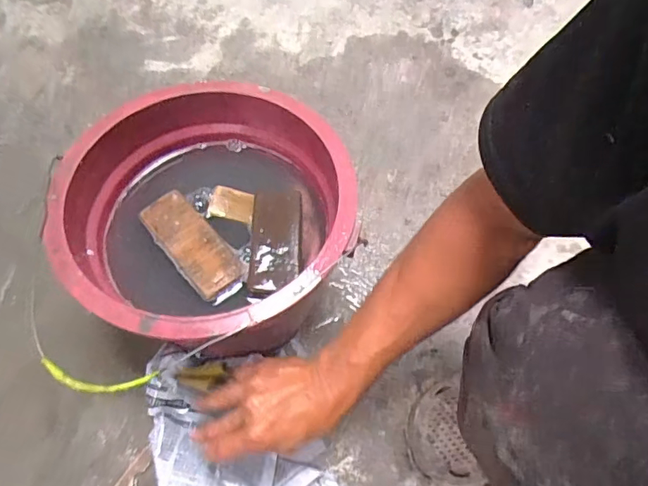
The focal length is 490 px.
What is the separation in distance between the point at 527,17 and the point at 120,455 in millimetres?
969

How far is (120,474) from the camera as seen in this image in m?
0.534

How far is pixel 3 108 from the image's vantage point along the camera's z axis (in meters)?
0.784

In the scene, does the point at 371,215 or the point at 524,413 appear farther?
the point at 371,215

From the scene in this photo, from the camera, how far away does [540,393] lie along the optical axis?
0.201m

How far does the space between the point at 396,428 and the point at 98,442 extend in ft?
1.115

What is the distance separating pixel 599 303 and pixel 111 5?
1031 mm

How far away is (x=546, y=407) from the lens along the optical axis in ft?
0.646

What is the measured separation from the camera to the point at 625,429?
178mm

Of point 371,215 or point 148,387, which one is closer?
point 148,387

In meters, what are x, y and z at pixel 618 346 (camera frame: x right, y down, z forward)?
(0.113, 0.040, 0.188)

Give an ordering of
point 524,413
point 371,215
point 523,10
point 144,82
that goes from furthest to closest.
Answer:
point 523,10 → point 144,82 → point 371,215 → point 524,413

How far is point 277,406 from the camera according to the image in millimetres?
425

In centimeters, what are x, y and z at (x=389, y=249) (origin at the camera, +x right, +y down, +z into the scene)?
(9.0, 0.9, 67.1)

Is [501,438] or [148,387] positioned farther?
[148,387]

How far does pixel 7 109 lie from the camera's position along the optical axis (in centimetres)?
78.4

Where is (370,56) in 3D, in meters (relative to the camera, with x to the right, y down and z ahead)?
(0.082, -0.325, 0.852)

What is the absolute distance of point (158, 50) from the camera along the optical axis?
2.889 ft

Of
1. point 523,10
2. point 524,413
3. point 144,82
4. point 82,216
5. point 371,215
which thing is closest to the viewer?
point 524,413

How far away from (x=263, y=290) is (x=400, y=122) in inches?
16.60

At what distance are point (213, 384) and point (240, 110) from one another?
289 mm

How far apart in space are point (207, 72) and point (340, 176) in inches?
19.51

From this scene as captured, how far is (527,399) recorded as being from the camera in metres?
0.204
